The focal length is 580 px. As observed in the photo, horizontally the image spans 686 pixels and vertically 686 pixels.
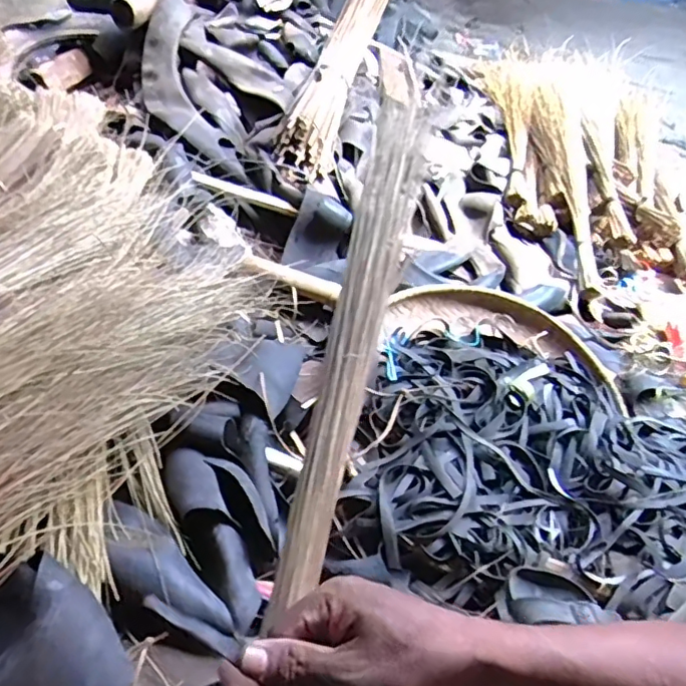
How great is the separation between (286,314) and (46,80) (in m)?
0.769

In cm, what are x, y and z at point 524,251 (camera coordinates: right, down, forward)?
(41.8, -21.2, 133.2)

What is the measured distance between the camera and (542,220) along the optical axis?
1379mm

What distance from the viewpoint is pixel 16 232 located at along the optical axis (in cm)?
80.3

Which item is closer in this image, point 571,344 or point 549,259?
point 571,344

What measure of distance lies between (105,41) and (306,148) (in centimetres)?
54.9

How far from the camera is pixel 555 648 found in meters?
0.330

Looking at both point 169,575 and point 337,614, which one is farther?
point 169,575

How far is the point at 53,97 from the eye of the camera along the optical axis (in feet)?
3.436

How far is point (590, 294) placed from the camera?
124.9 centimetres

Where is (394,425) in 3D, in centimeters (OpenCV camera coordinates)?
(8.4, 13.4, 93.4)

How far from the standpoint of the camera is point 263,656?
329mm

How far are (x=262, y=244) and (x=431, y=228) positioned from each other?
382mm

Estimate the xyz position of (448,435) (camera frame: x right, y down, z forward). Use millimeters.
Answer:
(169, 148, 921)

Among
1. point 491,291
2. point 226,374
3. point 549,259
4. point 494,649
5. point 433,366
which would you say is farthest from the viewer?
point 549,259

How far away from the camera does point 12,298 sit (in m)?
0.706

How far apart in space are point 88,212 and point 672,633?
0.888 m

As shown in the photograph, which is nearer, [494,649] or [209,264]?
[494,649]

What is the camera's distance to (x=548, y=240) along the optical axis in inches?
54.16

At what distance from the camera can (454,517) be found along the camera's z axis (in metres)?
0.837

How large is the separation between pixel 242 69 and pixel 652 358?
1.104 meters

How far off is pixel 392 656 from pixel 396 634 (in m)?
0.011

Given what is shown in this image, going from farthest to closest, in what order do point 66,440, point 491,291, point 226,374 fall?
1. point 491,291
2. point 226,374
3. point 66,440
